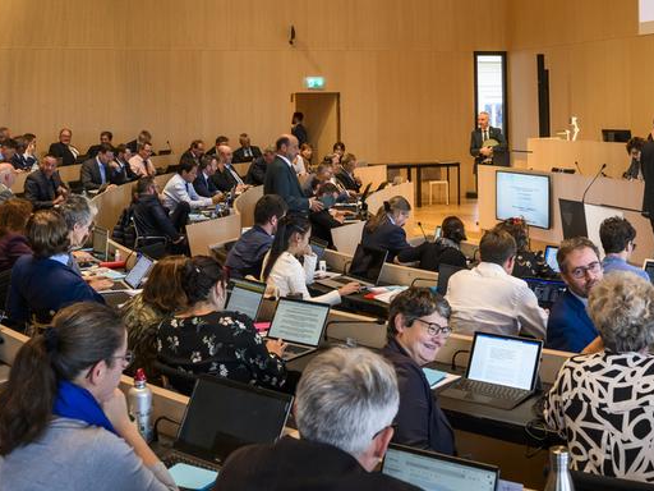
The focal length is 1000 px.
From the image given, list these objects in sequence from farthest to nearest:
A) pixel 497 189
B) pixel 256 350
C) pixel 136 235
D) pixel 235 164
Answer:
pixel 235 164, pixel 497 189, pixel 136 235, pixel 256 350

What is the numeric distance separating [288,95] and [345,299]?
473 inches

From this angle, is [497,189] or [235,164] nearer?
[497,189]

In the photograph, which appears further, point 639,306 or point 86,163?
point 86,163

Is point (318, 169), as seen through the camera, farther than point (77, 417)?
Yes

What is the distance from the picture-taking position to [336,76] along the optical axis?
59.2 feet

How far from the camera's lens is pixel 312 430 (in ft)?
7.07

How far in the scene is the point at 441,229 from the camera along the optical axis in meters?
8.11

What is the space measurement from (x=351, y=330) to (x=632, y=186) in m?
5.94

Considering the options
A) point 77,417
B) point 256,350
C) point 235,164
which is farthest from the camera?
point 235,164

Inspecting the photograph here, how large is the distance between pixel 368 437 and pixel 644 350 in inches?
45.3

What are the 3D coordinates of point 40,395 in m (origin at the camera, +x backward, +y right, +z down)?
(-2.51, -0.71, 0.37)

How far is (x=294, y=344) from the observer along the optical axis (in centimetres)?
493

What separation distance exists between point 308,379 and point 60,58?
1545 cm

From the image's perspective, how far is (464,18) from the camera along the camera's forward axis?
60.8ft

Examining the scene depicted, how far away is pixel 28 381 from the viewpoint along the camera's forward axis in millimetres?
2527

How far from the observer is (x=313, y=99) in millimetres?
18674

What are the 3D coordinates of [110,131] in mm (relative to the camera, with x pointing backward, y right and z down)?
(-16936, -3619, -1913)

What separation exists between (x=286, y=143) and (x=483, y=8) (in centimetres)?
949

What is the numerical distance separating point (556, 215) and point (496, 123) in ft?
25.7

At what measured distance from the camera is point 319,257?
7373mm

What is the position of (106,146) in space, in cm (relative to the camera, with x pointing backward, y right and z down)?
(-1389, -302, -136)

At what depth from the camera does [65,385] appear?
260 centimetres
